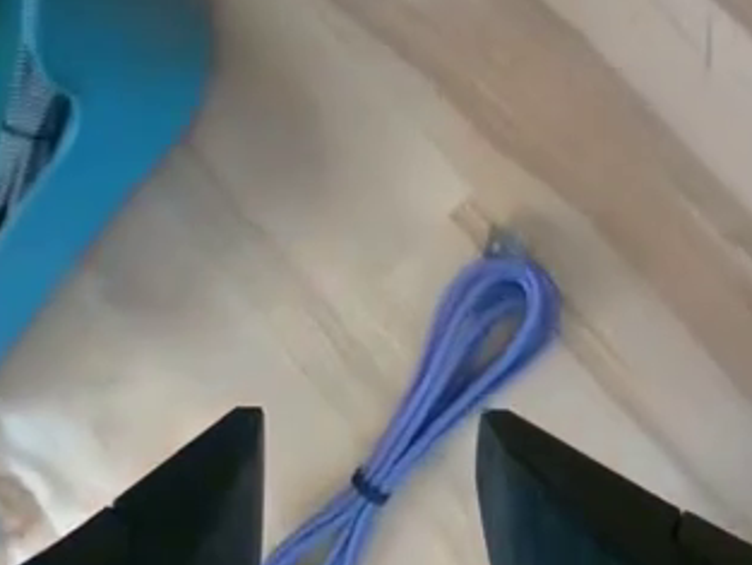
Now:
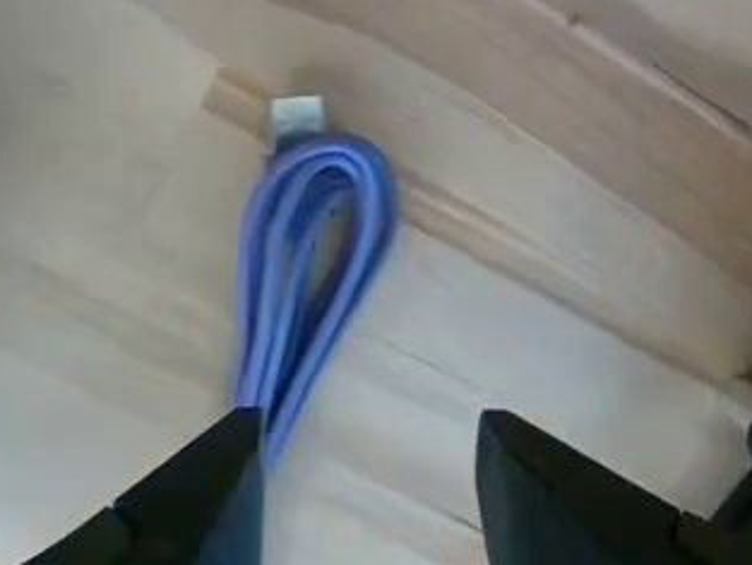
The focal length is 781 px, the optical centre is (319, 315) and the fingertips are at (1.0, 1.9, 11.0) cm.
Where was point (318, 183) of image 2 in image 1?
[501, 288]
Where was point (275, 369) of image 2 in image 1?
[428, 403]
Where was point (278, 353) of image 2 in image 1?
[434, 394]
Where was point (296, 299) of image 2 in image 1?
[461, 361]
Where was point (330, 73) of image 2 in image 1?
[537, 220]
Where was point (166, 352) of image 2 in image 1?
[363, 367]
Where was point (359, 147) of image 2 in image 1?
[538, 274]
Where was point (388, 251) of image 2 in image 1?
[536, 353]
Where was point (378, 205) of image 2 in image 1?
[538, 317]
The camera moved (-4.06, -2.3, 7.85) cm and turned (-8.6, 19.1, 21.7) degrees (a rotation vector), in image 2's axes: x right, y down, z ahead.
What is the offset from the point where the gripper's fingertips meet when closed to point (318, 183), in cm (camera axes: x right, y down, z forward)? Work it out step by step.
Same point in image 1: (501, 288)
Lens distortion: small
With the camera's turn undone = (501, 288) rotated by (8.6, -19.1, -21.7) degrees = (199, 155)
Disparity in x = 199 - 318 = -119 px
Pixels from centre = 199 - 319 = -120 px
Depth = (focal length * move right - pixels from centre * move ahead) / disparity = (781 * (-4.06) - (-120) * 7.85) / (-119) = (-3170.86 - (-942)) / (-119) = -2228.86 / (-119) = 18.7 cm
Right of the camera = (x - centre x) * depth / focal length = (318 - 319) * 18.7 / 781 = 0.0 cm
Down from the camera = (y - centre y) * depth / focal length = (183 - 315) * 18.7 / 781 = -3.2 cm
From the fingertips = (right, down, depth) - fingertips = (0.0, -3.2, 18.7) - (1.0, 1.9, 11.0) = (-1.0, -5.1, 7.7) cm
Between the fingers? no
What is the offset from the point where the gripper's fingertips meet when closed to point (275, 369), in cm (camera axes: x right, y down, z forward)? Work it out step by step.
Same point in image 1: (428, 403)
Lens distortion: small
With the camera's turn undone = (428, 403) rotated by (8.6, -19.1, -21.7) degrees = (174, 290)
Disparity in x = 174 - 275 = -101 px
Pixels from centre = 174 - 319 = -145 px
Depth = (focal length * move right - pixels from centre * move ahead) / disparity = (781 * (-4.06) - (-145) * 7.85) / (-101) = (-3170.86 - (-1138.25)) / (-101) = -2032.61 / (-101) = 20.1 cm
Right of the camera = (x - centre x) * depth / focal length = (275 - 319) * 20.1 / 781 = -1.1 cm
Down from the camera = (y - centre y) * depth / focal length = (369 - 315) * 20.1 / 781 = 1.4 cm
From the fingertips = (right, down, depth) - fingertips = (-1.1, 1.4, 20.1) - (1.0, 1.9, 11.0) = (-2.1, -0.5, 9.1) cm
Between the fingers? no
